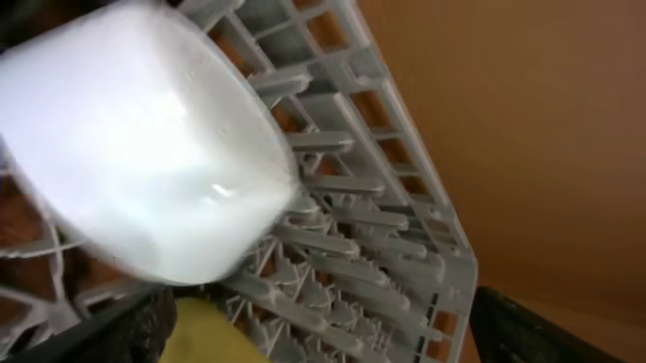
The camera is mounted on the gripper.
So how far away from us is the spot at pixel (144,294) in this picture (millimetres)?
82 mm

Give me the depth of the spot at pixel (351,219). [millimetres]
315 mm

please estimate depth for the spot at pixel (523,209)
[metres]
0.401 m

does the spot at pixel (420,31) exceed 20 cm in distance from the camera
yes

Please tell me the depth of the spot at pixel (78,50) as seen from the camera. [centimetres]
10.5 cm

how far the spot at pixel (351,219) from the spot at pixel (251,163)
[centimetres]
18.2 cm

